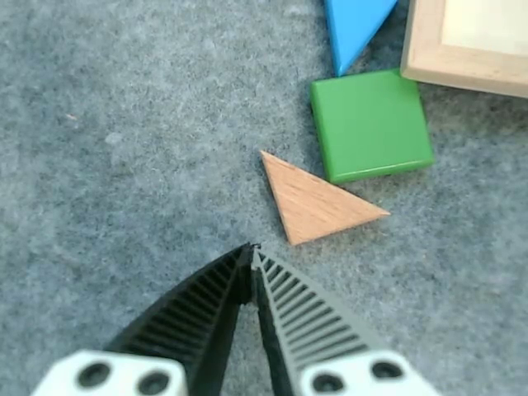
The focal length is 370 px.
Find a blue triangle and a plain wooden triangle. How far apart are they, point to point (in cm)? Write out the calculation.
Blue triangle: pixel (351, 25), depth ~ 12.9 cm
Plain wooden triangle: pixel (313, 203), depth ~ 12.6 cm
Gap across the image ~ 6.3 cm
Depth gap = 12.9 - 12.6 = 0.3 cm
Straight-line distance = sqrt(gap across the image**2 + depth gap**2) = sqrt(6.3**2 + 0.3**2) = 6.3 cm
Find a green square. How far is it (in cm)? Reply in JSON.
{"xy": [372, 124], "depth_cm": 12.6}
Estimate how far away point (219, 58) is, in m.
0.14
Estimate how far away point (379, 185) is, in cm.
13.4
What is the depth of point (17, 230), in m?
0.14
